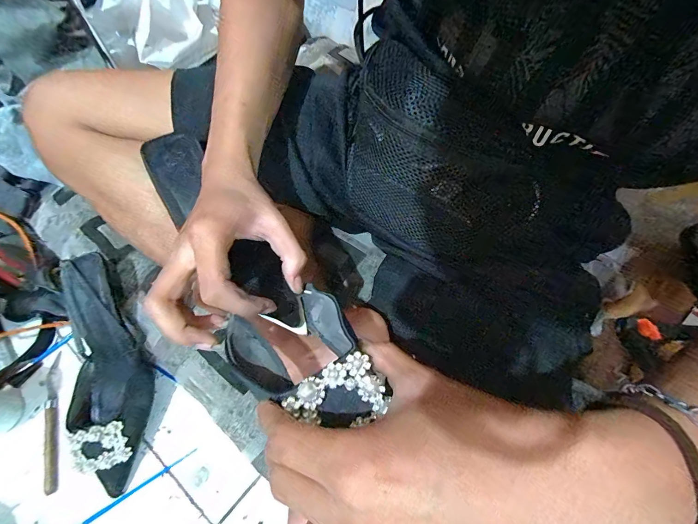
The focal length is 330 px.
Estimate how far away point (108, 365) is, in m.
0.351
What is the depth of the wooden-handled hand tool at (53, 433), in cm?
37.8
